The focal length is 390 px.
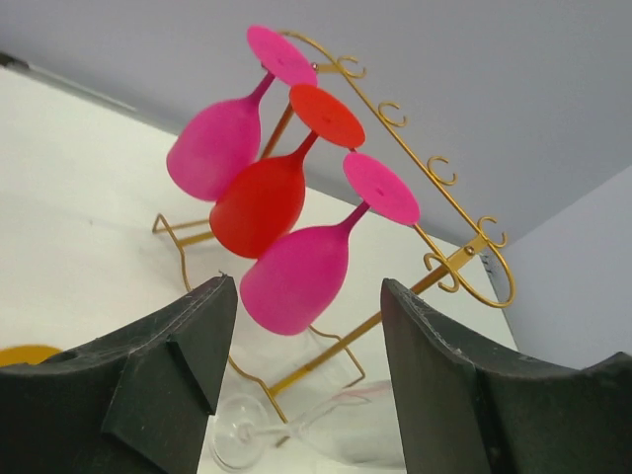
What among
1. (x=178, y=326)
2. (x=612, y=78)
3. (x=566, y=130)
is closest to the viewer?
(x=178, y=326)

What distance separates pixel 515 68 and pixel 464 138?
156mm

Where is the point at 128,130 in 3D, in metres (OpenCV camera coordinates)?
(-0.323, -0.185, 0.647)

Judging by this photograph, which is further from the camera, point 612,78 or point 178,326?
point 612,78

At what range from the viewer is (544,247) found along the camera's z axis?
99.2 centimetres

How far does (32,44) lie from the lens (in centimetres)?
60.3

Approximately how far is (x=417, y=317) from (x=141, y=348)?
0.212 ft

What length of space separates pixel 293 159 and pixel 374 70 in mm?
404

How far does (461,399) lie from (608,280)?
99.2 centimetres

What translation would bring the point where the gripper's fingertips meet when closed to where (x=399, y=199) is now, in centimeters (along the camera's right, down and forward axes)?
(6.7, -4.8, 15.5)

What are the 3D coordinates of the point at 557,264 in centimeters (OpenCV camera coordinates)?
(58.7, 5.8, 94.8)

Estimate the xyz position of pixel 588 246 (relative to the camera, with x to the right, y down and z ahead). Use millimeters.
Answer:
(629, 13, 898)

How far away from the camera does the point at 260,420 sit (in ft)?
1.592

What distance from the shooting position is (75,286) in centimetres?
46.0

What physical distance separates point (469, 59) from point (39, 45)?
701 millimetres

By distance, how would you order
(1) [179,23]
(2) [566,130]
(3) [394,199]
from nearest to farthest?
1. (3) [394,199]
2. (1) [179,23]
3. (2) [566,130]

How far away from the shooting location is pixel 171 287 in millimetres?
524

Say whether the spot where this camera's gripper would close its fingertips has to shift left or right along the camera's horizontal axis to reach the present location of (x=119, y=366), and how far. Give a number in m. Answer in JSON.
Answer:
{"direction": "left", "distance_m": 0.030}

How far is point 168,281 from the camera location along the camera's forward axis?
0.527 metres

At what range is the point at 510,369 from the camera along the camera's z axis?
0.208ft

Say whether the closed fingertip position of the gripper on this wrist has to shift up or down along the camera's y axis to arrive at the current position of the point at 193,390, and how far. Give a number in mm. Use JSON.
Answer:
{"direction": "down", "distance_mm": 23}

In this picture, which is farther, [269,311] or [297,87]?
[269,311]

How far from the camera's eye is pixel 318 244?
326mm

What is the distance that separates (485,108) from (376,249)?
0.346m

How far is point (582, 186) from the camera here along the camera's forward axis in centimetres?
91.2

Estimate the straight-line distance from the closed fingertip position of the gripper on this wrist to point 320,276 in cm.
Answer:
18.0

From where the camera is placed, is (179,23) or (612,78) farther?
(612,78)
